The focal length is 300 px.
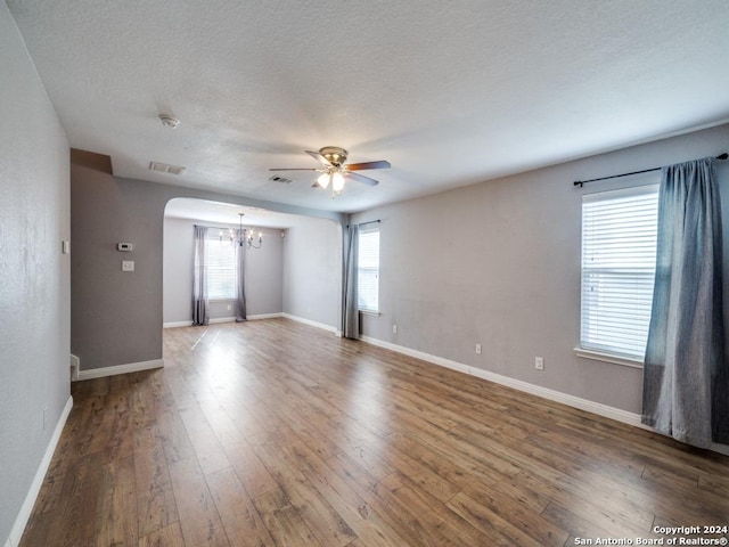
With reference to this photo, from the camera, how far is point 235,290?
322 inches

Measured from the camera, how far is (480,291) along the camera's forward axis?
4086 mm

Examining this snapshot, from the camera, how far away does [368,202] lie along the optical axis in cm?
530

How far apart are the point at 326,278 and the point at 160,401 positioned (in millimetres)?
4367

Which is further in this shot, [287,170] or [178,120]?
[287,170]

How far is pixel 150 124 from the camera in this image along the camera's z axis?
8.38 ft

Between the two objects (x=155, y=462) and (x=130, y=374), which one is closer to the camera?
(x=155, y=462)

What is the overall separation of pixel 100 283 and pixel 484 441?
188 inches

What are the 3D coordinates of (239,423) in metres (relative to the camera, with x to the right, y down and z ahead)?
(-1.14, 1.37, 2.78)

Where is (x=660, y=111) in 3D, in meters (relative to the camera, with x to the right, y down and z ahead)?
(2.20, -1.21, 2.26)

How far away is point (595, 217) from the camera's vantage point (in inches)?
122

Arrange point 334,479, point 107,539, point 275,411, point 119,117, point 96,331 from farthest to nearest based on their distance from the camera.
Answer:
point 96,331
point 275,411
point 119,117
point 334,479
point 107,539

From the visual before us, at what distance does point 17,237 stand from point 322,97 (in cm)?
191

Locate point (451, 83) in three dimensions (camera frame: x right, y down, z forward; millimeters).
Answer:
(554, -1206, 1931)

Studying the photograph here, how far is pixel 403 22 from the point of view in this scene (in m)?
1.46

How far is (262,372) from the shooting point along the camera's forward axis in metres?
4.18

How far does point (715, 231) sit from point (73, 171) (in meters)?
6.58

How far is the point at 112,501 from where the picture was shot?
5.98 feet

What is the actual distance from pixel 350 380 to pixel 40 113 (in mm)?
3640

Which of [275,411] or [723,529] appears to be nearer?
[723,529]

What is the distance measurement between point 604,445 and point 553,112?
8.83 feet

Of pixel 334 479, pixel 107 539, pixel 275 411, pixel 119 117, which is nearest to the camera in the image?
pixel 107 539

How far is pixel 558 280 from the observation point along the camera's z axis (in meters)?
3.33
